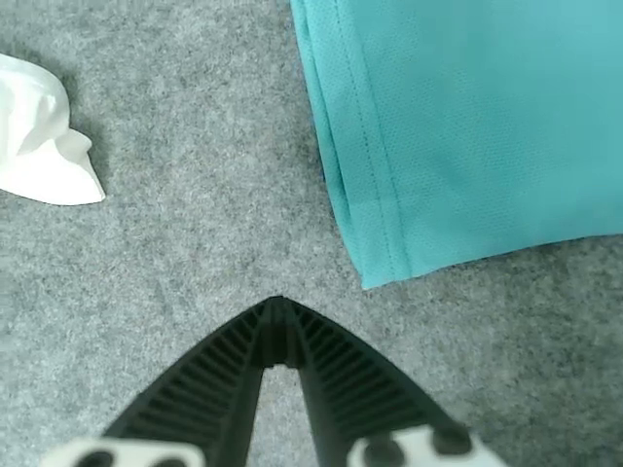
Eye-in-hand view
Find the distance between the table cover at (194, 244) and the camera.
Around 19.0 cm

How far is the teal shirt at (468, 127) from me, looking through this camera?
Around 16.8 cm

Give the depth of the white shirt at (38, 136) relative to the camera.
Around 16.5 cm

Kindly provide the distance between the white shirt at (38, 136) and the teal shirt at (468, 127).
Around 16.3 cm

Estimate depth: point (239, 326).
Around 11.6 cm

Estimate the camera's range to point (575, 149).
Around 16.7 cm

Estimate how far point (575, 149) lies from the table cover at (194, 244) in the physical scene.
Around 15.7 cm

